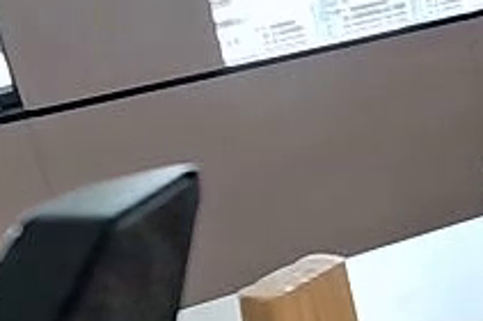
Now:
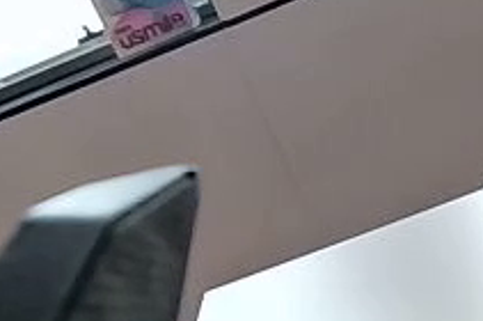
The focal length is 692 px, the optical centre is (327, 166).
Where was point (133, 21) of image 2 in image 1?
out of view
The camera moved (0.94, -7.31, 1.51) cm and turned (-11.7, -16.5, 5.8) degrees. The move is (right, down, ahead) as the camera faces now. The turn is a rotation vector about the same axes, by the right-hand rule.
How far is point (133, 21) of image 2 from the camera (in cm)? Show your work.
Same point in image 1: out of view, so can't triangulate
Estimated depth ~ 179.1 cm
